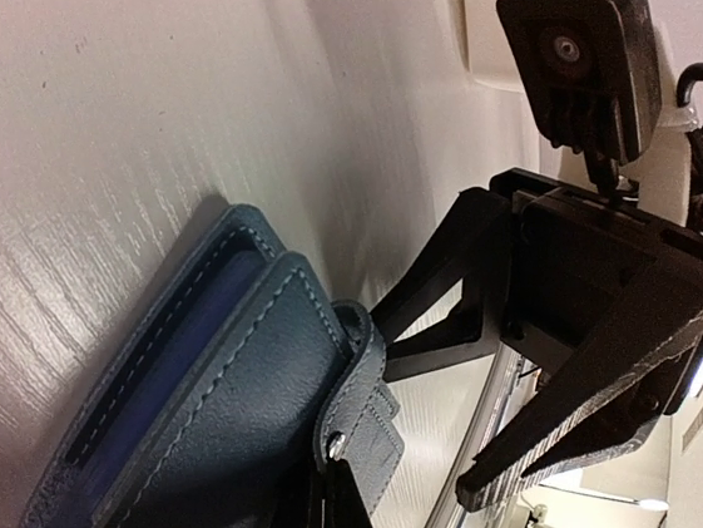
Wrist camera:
The surface at <637, 499> and the surface at <392, 33> differ in depth, and the closer of them is the surface at <392, 33>.
Between the surface at <82, 366> and the surface at <389, 320>, the greater distance from the camera belongs to the surface at <389, 320>.
The z-distance from the camera to the surface at <459, 400> is 0.295 metres.
Comparing the surface at <317, 371> and the surface at <90, 379>, the smaller distance from the camera belongs to the surface at <90, 379>.
The segment joining the surface at <637, 499> and the surface at <82, 366> has a length of 5.502 metres.
